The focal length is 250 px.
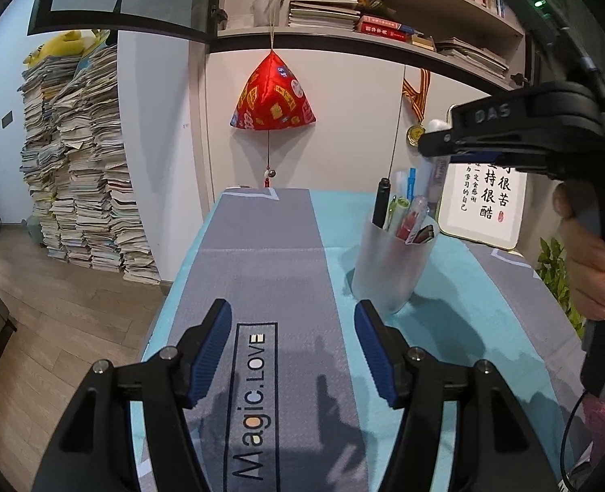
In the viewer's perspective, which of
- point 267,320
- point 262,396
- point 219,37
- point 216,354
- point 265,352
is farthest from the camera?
point 219,37

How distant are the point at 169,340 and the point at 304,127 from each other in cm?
58.0

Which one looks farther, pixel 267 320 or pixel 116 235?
pixel 116 235

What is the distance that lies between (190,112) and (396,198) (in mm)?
562

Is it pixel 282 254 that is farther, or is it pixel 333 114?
pixel 333 114

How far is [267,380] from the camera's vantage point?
0.599 feet

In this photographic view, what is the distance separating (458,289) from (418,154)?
0.50 metres

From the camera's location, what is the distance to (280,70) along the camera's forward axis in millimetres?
447

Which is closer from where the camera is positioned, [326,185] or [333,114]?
[333,114]

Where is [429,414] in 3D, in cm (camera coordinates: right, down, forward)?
(3.3, 4.4, 4.7)

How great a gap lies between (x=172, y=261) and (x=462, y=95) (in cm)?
108.8

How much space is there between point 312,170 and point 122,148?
0.62 meters

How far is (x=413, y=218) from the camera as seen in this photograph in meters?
0.17

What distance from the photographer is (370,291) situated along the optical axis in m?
0.24

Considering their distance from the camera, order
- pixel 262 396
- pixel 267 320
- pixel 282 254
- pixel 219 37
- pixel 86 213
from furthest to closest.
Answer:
pixel 86 213, pixel 219 37, pixel 282 254, pixel 267 320, pixel 262 396

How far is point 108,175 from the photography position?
668 millimetres

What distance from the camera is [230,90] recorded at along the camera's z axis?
527 millimetres

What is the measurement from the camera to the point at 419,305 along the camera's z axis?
10.19 inches

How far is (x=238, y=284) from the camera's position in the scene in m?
0.27

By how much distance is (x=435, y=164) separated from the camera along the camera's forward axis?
164 mm

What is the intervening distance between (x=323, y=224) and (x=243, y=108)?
32.6 centimetres

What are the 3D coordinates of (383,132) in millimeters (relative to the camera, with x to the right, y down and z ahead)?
(224, -308, 603)

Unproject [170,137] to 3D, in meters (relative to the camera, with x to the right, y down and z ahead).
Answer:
(-0.343, -0.281, 0.536)
